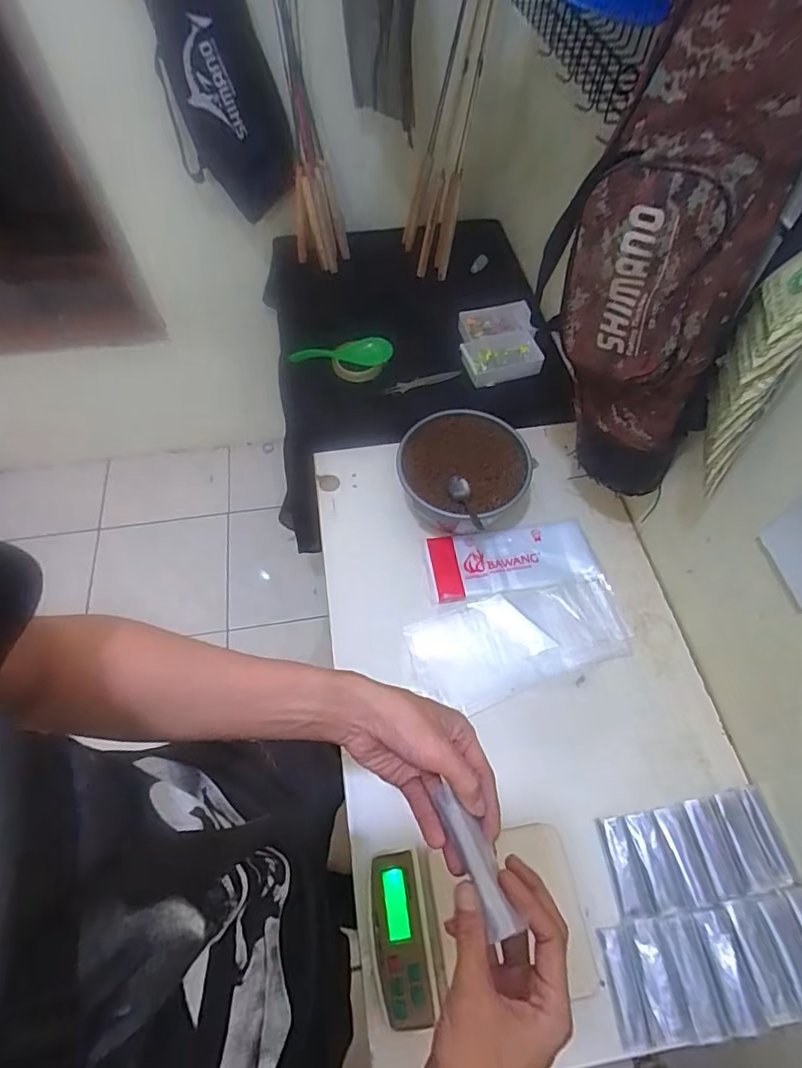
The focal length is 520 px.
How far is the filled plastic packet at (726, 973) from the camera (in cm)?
53.2
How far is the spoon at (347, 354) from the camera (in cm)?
100.5
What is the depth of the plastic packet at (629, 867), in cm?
59.1
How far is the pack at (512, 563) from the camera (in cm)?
79.7
